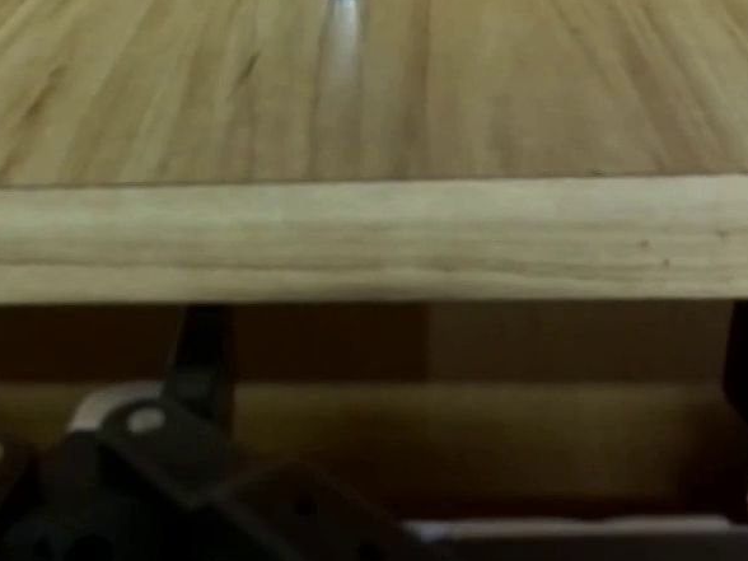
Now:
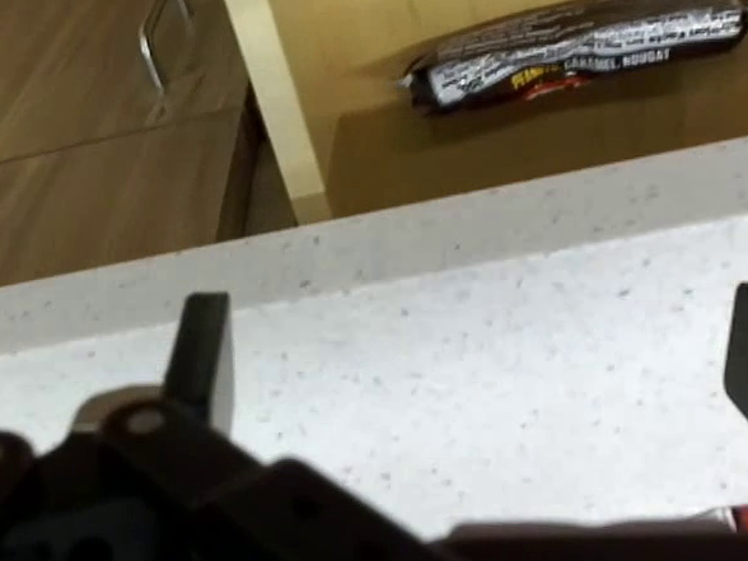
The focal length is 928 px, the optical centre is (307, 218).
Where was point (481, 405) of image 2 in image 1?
out of view
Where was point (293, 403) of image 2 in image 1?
out of view
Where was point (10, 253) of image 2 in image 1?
out of view
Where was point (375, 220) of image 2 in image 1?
out of view
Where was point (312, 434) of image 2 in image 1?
out of view
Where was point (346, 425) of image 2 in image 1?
out of view
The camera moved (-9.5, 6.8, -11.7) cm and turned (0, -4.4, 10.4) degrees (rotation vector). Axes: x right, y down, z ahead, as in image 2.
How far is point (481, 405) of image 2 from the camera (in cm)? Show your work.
In image 1: out of view, so can't triangulate
Depth by eye ~ 27.1 cm
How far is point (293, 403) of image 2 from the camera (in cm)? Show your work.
In image 1: out of view, so can't triangulate
Depth by eye ~ 27.4 cm
